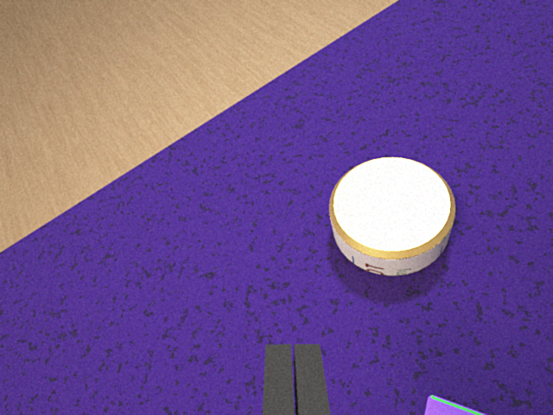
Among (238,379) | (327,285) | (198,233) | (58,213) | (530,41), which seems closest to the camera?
(238,379)

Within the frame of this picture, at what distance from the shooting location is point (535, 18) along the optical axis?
389 mm

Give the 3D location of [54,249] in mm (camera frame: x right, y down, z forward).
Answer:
(-206, 39, 364)

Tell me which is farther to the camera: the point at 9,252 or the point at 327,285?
the point at 9,252

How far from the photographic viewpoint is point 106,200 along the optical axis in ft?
1.261

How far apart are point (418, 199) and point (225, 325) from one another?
0.538ft

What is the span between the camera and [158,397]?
0.882 feet

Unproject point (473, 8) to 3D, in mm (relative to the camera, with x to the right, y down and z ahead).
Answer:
(210, -213, 419)

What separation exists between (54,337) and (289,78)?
0.329 meters

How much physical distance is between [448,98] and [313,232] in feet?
0.589

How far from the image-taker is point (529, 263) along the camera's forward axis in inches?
10.33

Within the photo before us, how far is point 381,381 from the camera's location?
0.798 feet

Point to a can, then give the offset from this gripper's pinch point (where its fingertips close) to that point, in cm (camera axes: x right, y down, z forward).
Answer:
(391, 215), offset (7.4, -3.9, 15.2)

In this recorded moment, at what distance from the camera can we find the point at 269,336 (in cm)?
27.5

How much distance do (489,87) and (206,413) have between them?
354mm

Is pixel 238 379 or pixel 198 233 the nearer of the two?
pixel 238 379

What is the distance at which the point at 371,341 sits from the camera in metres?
0.258

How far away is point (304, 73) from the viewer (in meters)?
0.423
